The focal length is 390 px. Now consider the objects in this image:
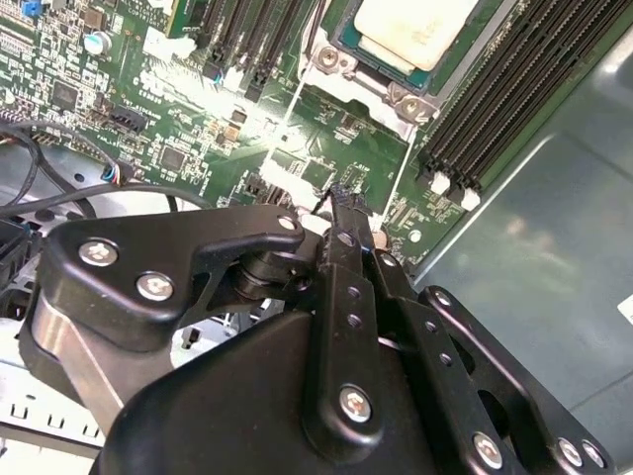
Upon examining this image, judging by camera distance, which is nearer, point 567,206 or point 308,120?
point 567,206

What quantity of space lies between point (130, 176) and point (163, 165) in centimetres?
2.2

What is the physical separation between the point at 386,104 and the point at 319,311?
134 millimetres

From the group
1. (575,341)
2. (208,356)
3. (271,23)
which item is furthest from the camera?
(575,341)

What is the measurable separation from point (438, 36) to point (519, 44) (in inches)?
1.56

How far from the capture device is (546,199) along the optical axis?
0.183 m

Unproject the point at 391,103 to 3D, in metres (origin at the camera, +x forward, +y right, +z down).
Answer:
(0.189, 0.037, -0.064)

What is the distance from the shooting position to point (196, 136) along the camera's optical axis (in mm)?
206

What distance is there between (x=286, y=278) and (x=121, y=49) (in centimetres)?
14.6

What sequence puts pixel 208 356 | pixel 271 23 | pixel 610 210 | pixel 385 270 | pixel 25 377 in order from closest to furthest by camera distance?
pixel 208 356 → pixel 385 270 → pixel 610 210 → pixel 271 23 → pixel 25 377

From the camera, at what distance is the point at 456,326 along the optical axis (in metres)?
0.108

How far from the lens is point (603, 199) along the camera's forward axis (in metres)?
0.156

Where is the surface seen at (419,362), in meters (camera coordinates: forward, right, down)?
(0.083, 0.022, 0.027)

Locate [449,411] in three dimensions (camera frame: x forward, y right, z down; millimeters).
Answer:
(70, 24, 32)

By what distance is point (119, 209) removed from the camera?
248 millimetres

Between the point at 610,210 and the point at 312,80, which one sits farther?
the point at 312,80

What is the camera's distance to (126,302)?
0.210 feet

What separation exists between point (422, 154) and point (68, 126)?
0.186m

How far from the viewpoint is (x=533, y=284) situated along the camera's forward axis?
20.1 centimetres

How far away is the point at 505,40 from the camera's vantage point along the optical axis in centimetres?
17.7

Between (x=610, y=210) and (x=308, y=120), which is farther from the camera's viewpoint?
(x=308, y=120)

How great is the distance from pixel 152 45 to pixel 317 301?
0.158 meters

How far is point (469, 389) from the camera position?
0.079 meters
